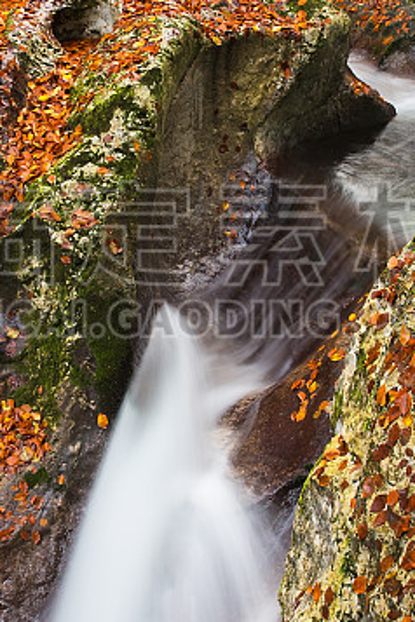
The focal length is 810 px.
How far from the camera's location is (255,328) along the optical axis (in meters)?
6.90

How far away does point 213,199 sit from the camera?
294 inches

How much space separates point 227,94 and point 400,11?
5.11 metres

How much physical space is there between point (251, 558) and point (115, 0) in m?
5.10

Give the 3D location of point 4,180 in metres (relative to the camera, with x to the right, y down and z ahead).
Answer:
(-1.55, -1.00, 6.11)

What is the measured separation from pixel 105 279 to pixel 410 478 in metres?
3.10

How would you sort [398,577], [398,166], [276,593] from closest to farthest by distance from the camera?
[398,577], [276,593], [398,166]

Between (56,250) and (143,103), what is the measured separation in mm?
1362

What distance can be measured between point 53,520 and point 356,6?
9.20 m

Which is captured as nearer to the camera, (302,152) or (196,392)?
(196,392)

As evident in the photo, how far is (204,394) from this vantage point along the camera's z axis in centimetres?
641

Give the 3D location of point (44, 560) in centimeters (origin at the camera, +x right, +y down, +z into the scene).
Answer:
(-114, 173, 574)

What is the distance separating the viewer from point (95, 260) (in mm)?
5977

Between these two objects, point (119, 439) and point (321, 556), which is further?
point (119, 439)

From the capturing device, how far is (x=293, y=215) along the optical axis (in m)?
7.54

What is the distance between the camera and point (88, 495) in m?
5.92

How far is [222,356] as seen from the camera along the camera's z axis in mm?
6714

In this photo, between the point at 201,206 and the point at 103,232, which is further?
the point at 201,206

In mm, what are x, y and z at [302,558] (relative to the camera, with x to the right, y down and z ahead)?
(476, 1236, 4159)

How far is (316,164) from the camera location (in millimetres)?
8111

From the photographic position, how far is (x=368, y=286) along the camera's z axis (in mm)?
6574

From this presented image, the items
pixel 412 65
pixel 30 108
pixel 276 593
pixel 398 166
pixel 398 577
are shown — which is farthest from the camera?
pixel 412 65

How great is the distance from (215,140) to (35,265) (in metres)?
2.48
